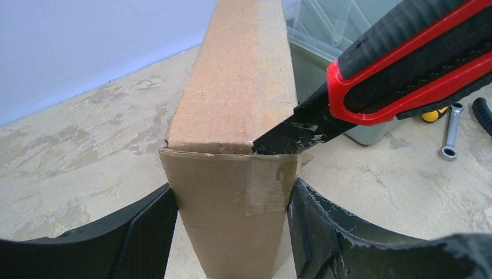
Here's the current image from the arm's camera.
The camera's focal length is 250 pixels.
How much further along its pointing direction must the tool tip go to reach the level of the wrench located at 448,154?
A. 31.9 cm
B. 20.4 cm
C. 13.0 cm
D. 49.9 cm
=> C.
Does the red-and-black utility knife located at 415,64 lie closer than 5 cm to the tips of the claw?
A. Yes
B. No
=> B.
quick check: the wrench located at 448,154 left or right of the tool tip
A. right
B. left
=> A.
